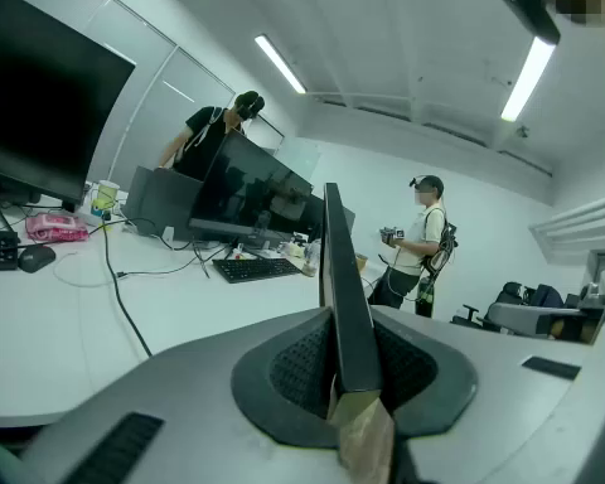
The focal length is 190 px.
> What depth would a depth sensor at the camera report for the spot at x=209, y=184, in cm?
60 centimeters.
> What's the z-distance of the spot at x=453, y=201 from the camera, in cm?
249 centimeters.
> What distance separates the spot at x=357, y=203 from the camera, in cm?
326 centimeters.
